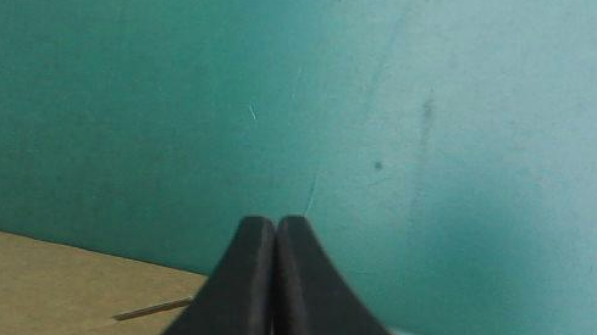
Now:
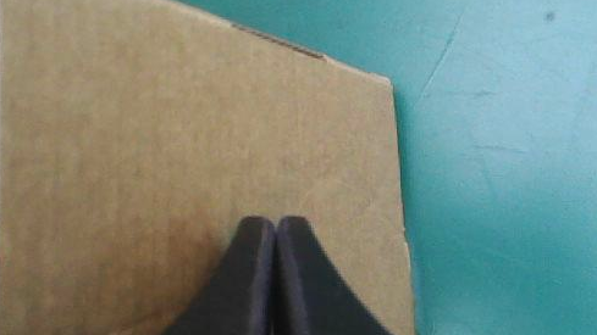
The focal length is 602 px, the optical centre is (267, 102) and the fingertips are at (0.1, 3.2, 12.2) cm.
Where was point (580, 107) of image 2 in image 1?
[409, 233]
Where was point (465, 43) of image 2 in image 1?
[324, 190]
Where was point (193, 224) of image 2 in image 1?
out of view
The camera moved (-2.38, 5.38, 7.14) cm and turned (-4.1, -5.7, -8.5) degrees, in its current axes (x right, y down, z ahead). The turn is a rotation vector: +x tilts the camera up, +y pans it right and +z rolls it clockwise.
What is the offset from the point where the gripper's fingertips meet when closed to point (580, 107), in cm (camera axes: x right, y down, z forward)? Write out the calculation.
Match in image 1: (409, 233)
Lens distortion: small
With the camera's turn undone = (409, 233) rotated by (4.1, 5.7, 8.5) degrees = (453, 216)
Parallax in x = 453 - 580 = -127 px
Pixels from centre = 453 - 267 = 186 px
Depth = (focal length · move right - pixels from centre · move ahead) / parallax = (602 · (-2.38) - 186 · 7.14) / (-127) = (-1432.76 - 1328.04) / (-127) = -2760.8 / (-127) = 21.7 cm
Right of the camera = (x - centre x) · depth / focal length = (580 - 267) · 21.7 / 602 = 11.3 cm
Down from the camera = (y - centre y) · depth / focal length = (107 - 102) · 21.7 / 602 = 0.2 cm
From the fingertips = (right, down, depth) - fingertips = (11.3, 0.2, 21.7) - (0.1, 3.2, 12.2) = (11.2, -3.0, 9.5) cm
Would the fingertips close on that exact spot? no
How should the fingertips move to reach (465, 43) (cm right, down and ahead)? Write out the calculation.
Match in image 1: (324, 190)
Lens distortion: small
With the camera's turn undone = (324, 190) rotated by (4.1, 5.7, 8.5) degrees = (374, 159)
Parallax in y = 159 - 43 = 116 px
Pixels from centre = 159 - 102 = 57 px
Depth = (focal length · move down - pixels from centre · move ahead) / parallax = (602 · 5.38 - 57 · 7.14) / 116 = (3238.76 - 406.98) / 116 = 2831.78 / 116 = 24.4 cm
Right of the camera = (x - centre x) · depth / focal length = (465 - 267) · 24.4 / 602 = 8.0 cm
Down from the camera = (y - centre y) · depth / focal length = (43 - 102) · 24.4 / 602 = -2.4 cm
From the fingertips = (right, down, depth) - fingertips = (8.0, -2.4, 24.4) - (0.1, 3.2, 12.2) = (7.9, -5.6, 12.2) cm
Would the fingertips close on that exact spot? no
